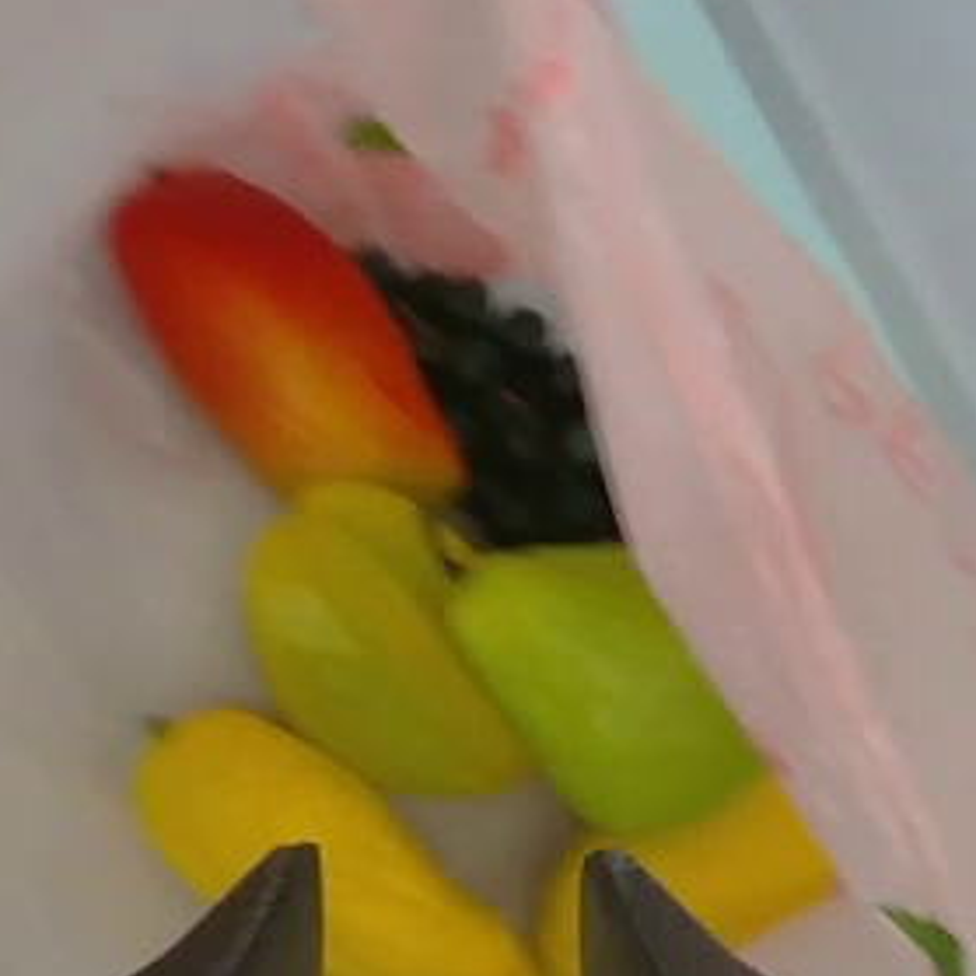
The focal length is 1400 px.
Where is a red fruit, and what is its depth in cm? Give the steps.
Position in the image: (264, 330)
Endpoints: (162, 174), (383, 484)
Span in the image = sqrt((383 - 162)**2 + (484 - 174)**2) = 381 px
Physical span ~ 10.7 cm
Depth = focal length * physical span / span in the image = 1400 * 10.7 / 381 = 39.3 cm
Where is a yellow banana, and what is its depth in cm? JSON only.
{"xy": [257, 788], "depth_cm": 34.2}
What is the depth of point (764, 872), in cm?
37.0
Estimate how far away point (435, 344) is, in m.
0.393
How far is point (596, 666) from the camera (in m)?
0.348
